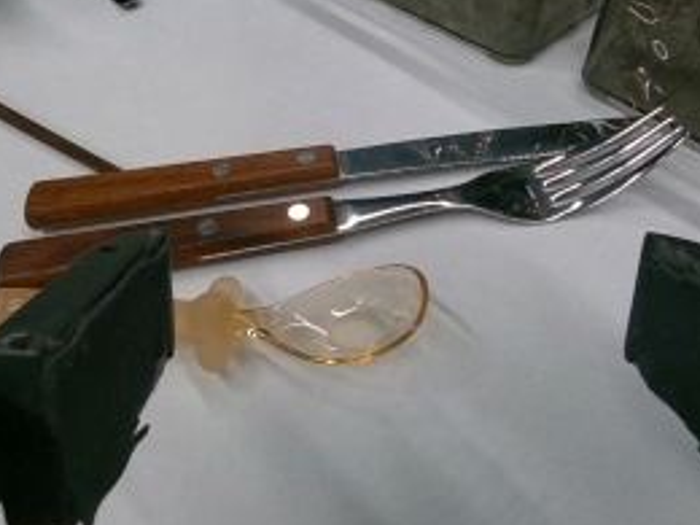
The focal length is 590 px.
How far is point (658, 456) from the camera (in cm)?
12.6
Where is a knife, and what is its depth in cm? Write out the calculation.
Position in the image: (162, 189)
Edges: (26, 207), (616, 131)
Span in pixels = √((616 − 26)² + (207 − 131)²) = 595 px
Actual span ≈ 18.8 cm
Distance from the camera = focal length × actual span / span in pixels = 590 × 18.8 / 595 = 18.6 cm
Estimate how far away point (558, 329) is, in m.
0.149
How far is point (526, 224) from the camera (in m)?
0.173
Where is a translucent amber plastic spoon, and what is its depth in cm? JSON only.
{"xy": [340, 324], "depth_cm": 15.3}
